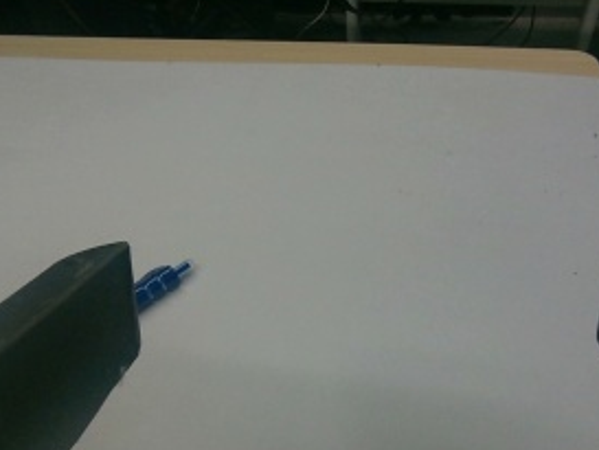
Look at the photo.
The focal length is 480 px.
Given the point at (233, 264) and the point at (547, 290), return the one closer to the camera.
A. the point at (233, 264) B. the point at (547, 290)
B. the point at (547, 290)
What's the as-the-crow-flies distance from the point at (306, 411) to the point at (249, 299)?
A. 11.8cm B. 20.9cm C. 6.7cm
C. 6.7cm
Depth check: is the point at (306, 411) in front of the point at (44, 91) from the camera's point of view?
A. Yes B. No
A. Yes
What's the distance between the point at (44, 91) and the point at (233, 264)?
A. 64.7cm B. 30.4cm
B. 30.4cm
Tell me the distance between the point at (525, 150) and the point at (3, 88).
A. 65.4cm B. 45.7cm
B. 45.7cm
Say the depth of the point at (249, 299).
A. 186.4cm B. 24.3cm C. 47.9cm D. 94.5cm
B. 24.3cm
What's the range from the camera to the point at (3, 88)?
A. 24.1cm B. 45.6cm
B. 45.6cm
